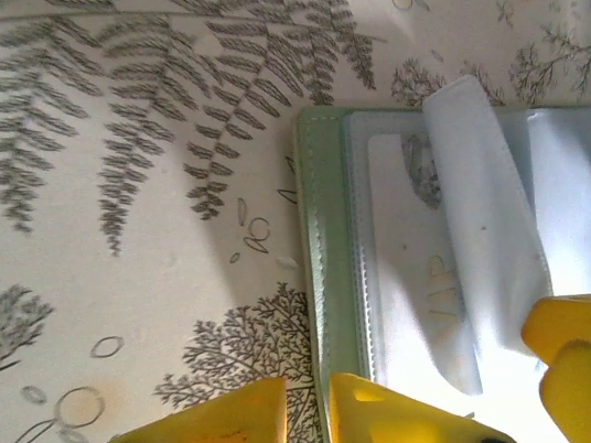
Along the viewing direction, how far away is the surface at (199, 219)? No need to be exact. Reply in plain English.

11 cm, roughly.

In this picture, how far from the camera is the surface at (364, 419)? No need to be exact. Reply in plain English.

Estimated at 7 cm.

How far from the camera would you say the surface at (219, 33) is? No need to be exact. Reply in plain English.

Looks like 11 cm.

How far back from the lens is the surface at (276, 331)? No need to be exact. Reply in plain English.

About 11 cm.

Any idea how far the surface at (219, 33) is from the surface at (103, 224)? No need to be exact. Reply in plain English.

Just about 5 cm.

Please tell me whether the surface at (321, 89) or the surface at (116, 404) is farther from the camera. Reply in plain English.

The surface at (321, 89) is deeper.

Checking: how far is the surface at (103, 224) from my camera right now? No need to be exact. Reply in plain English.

I'd estimate 10 cm.

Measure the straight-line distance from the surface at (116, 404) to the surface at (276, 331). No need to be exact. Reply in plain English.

Looks like 4 cm.

